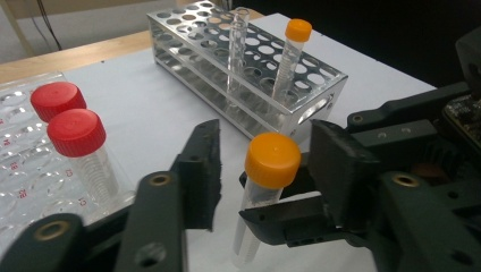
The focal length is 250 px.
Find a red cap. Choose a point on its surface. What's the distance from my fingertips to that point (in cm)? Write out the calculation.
Where the fingertips would meet: pixel (262, 150), depth: about 11.2 cm
Red cap: pixel (75, 130), depth: about 10.3 cm
Ahead = object depth - fingertip depth = 10.3 - 11.2 = -0.9 cm
Right of the fingertips: about -8.0 cm
Down from the fingertips: about -0.9 cm
Total distance = sqrt(ahead^2 + right^2 + down^2) = sqrt((-0.9)^2 + (-8.0)^2 + (-0.9)^2) = 8.1 cm
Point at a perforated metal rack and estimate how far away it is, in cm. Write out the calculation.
Location: (190, 27)
Opposite edges: (150, 27), (322, 118)
Span in the image = sqrt((322 - 150)^2 + (118 - 27)^2) = 195 px
Physical span: about 25.3 cm
Depth = focal length * physical span / span in the image = 250 * 25.3 / 195 = 32.4 cm
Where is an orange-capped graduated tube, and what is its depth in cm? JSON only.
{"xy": [272, 158], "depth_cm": 9.3}
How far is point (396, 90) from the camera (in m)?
0.390
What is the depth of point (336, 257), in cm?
20.2
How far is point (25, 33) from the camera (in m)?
1.307
